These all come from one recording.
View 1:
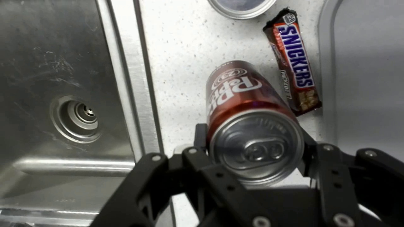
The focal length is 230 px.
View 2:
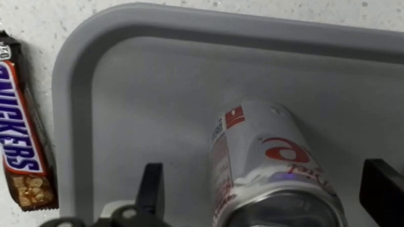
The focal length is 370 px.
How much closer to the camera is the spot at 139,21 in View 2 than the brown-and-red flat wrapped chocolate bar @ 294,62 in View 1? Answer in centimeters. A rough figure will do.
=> 4 cm.
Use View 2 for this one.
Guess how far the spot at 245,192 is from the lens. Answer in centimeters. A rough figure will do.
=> 14 cm.
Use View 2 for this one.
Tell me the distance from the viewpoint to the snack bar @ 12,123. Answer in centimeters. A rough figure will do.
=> 22 cm.
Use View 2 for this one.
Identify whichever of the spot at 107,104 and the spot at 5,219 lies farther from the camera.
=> The spot at 5,219.
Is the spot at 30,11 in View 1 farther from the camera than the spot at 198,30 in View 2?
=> Yes.
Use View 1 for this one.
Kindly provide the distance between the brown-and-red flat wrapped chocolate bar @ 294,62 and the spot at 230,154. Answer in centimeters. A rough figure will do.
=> 15 cm.
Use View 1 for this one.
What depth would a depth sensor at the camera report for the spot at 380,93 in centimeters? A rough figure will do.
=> 28 cm.
